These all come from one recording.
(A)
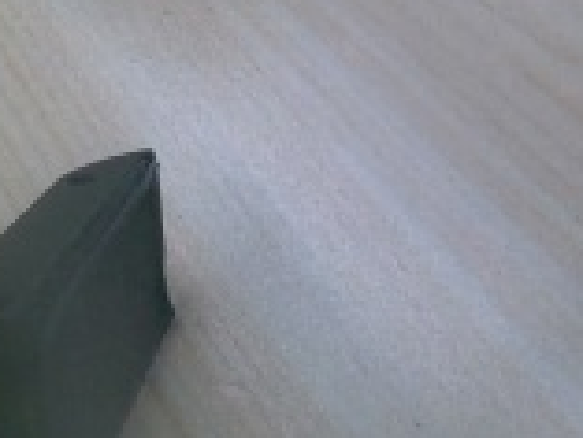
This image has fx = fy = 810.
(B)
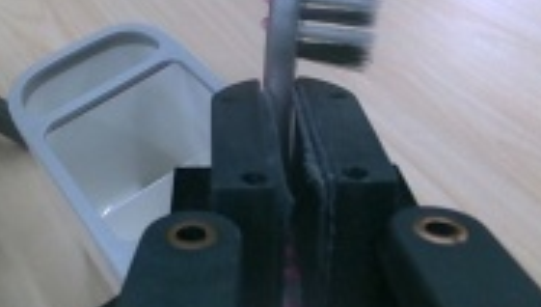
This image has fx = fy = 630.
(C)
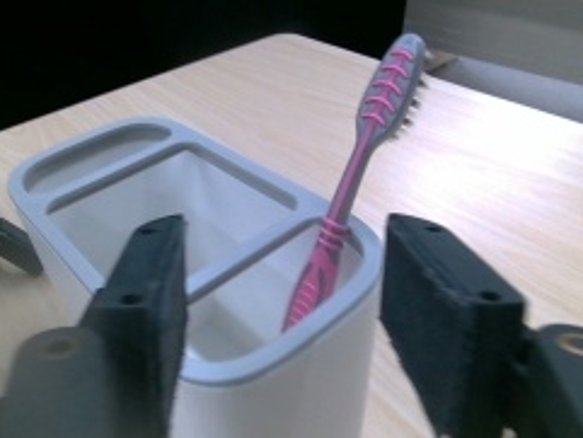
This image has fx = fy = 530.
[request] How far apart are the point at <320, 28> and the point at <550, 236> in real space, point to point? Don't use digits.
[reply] Ninety-eight centimetres
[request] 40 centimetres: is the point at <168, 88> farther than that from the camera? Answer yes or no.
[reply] Yes
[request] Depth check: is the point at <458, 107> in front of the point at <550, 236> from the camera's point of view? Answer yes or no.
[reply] No
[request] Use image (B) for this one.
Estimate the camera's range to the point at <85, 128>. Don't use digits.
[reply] Twenty-seven centimetres
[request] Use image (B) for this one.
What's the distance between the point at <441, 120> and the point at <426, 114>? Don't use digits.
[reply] One centimetre
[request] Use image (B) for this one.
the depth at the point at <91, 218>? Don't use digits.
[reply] Twenty-two centimetres
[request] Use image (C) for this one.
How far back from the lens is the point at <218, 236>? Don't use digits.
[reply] Twenty-four centimetres
